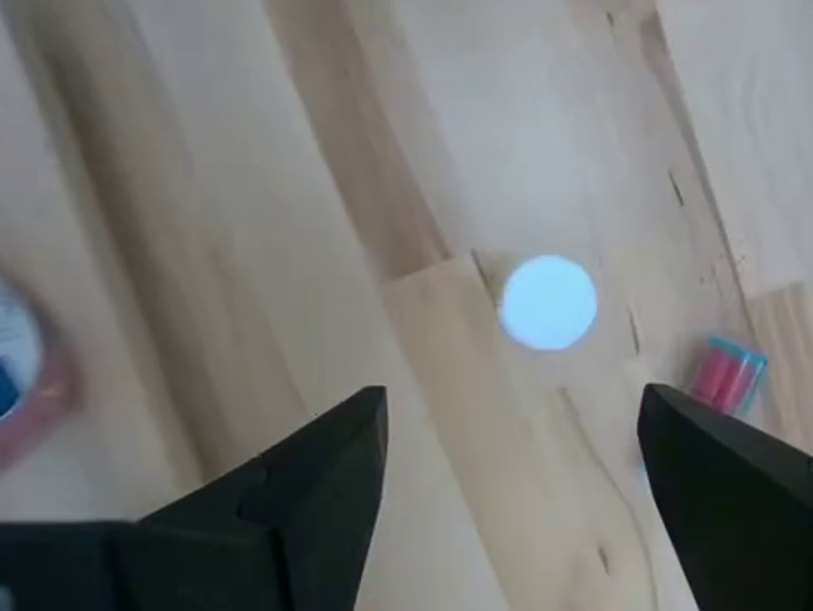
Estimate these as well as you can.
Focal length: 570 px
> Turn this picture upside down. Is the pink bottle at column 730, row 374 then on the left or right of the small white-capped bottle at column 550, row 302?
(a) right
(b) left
b
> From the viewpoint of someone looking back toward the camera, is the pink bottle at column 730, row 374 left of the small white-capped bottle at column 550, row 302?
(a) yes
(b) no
a
